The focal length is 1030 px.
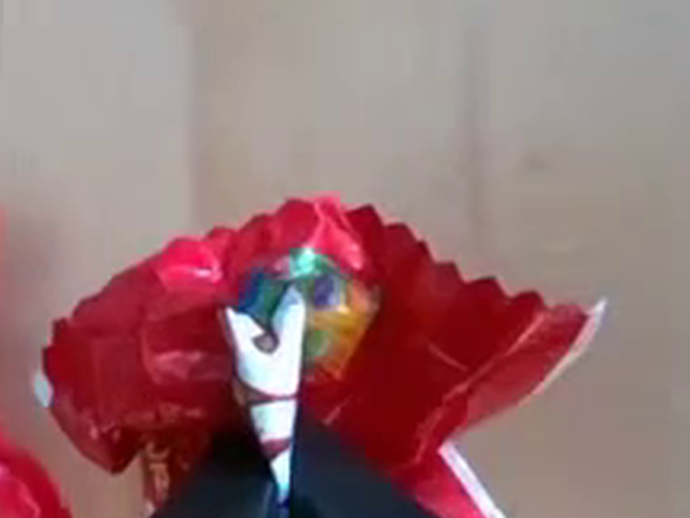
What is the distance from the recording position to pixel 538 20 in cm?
15.6

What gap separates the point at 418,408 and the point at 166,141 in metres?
0.070

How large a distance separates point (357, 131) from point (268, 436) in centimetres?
7.1

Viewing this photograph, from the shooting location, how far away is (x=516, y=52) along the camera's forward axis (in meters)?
0.156

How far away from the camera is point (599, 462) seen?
156mm

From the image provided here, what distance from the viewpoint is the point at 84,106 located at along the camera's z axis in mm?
163

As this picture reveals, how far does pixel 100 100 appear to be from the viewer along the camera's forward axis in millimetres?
163

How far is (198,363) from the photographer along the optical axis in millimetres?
109

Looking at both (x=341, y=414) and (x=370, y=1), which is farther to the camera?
(x=370, y=1)

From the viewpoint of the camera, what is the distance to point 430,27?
15.7 cm

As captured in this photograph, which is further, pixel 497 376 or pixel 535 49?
pixel 535 49

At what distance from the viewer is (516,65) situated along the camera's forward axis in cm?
15.6

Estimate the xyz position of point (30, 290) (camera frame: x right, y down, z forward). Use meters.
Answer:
(-0.052, 0.005, 0.165)

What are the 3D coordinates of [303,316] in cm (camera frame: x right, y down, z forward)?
(-0.5, 0.6, 11.0)

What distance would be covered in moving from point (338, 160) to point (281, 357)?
0.195 ft

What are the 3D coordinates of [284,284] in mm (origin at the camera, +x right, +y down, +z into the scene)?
(-7, 3, 112)

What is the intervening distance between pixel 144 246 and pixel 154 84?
0.085ft

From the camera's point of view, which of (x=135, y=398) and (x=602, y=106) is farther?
(x=602, y=106)

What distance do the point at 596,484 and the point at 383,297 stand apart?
58 mm

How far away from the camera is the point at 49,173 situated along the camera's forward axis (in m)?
0.164

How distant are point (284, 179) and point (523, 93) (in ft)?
0.121
